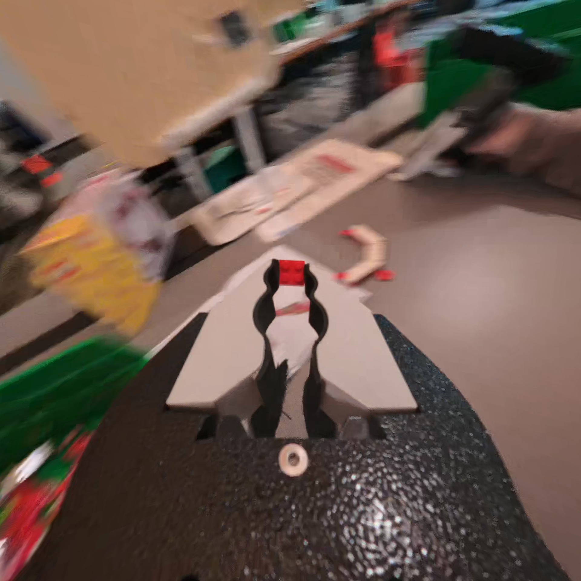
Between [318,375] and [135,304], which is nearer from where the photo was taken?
[318,375]

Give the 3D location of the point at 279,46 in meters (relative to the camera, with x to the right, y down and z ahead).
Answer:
(-0.071, -1.534, 1.530)

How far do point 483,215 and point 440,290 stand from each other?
138mm

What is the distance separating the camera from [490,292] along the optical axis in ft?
0.847

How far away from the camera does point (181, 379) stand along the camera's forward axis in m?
0.069

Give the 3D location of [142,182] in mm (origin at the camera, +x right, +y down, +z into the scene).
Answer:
(-879, -644, 1450)

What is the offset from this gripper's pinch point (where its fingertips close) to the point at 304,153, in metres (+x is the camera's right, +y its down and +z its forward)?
(0.032, -0.300, 0.410)

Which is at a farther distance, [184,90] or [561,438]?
[184,90]

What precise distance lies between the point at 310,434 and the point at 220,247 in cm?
32.7

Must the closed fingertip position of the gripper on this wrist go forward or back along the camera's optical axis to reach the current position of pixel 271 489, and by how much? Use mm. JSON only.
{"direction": "back", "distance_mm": 107}

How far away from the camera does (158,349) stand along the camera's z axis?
0.329m

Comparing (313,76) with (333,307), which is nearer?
(333,307)

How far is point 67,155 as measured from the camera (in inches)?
177.79

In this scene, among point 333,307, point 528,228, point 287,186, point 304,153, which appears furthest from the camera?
point 304,153

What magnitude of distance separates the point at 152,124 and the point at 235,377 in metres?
0.380

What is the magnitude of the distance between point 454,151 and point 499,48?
10.5 centimetres

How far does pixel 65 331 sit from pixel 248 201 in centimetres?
38.5

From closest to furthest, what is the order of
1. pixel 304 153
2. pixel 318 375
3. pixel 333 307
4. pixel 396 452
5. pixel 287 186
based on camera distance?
1. pixel 396 452
2. pixel 318 375
3. pixel 333 307
4. pixel 287 186
5. pixel 304 153

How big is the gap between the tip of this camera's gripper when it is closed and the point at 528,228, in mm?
322

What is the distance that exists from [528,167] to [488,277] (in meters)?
0.182

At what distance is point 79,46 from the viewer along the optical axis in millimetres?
263

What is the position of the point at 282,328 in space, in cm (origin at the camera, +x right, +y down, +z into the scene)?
(-1.0, 4.5, 29.3)

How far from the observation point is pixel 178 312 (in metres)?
0.362

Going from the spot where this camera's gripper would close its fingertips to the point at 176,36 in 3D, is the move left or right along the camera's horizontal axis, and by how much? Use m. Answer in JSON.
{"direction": "left", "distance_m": 0.150}

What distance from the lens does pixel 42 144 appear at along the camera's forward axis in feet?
14.841

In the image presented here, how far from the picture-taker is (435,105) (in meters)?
0.450

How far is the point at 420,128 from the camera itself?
19.32 inches
